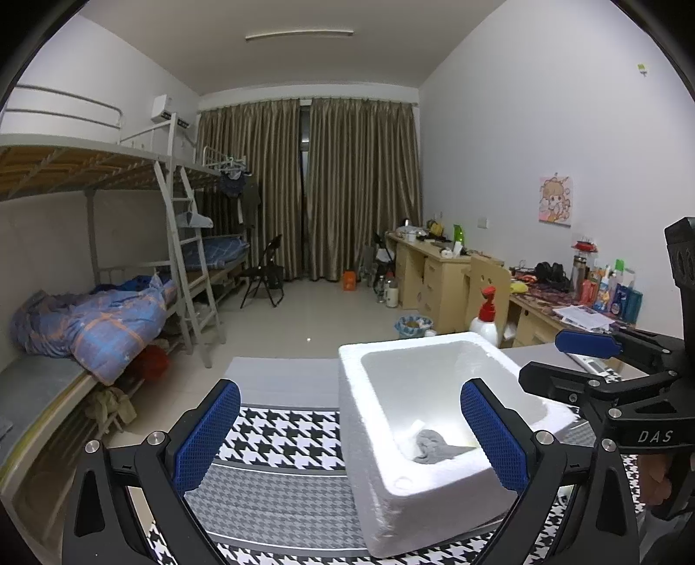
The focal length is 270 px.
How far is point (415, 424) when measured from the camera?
31.1 centimetres

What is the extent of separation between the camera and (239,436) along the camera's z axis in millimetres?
330

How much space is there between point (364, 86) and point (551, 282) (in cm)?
373.2

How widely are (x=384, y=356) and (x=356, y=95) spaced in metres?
4.177

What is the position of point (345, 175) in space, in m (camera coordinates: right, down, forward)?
(-0.061, -1.775, 3.461)

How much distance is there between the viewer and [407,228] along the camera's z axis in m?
3.086

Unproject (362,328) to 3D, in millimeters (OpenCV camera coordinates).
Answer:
(118, 234, 2424)

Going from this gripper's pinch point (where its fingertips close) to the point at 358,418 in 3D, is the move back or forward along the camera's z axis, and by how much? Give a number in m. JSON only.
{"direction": "forward", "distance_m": 0.052}

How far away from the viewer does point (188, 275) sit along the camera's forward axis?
7.497 feet

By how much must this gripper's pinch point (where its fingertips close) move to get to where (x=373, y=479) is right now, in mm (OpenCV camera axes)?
(16, 81, 18)

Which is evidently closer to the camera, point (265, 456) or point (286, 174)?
point (265, 456)

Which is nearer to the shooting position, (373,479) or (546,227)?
(373,479)

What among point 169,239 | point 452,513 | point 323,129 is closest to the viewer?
point 452,513

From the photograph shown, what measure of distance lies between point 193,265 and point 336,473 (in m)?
2.919

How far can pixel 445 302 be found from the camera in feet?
6.134

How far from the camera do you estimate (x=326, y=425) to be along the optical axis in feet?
1.213

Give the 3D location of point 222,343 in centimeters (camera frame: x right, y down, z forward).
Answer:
(-106.9, 34.8, 205.5)

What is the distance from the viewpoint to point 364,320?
101.96 inches

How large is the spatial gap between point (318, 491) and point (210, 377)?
1.650 metres

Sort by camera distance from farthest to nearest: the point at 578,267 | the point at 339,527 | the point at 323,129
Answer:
the point at 323,129, the point at 578,267, the point at 339,527

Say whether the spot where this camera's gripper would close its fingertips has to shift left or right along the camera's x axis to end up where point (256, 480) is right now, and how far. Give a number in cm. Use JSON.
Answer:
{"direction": "left", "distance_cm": 11.5}

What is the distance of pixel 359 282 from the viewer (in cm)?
379.6

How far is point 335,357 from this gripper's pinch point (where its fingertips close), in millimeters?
1858

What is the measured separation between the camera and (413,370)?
11.17 inches

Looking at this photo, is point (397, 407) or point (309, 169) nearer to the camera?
point (397, 407)

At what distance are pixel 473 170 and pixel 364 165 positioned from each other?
1.740m

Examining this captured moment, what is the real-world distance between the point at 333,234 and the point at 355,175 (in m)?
0.915
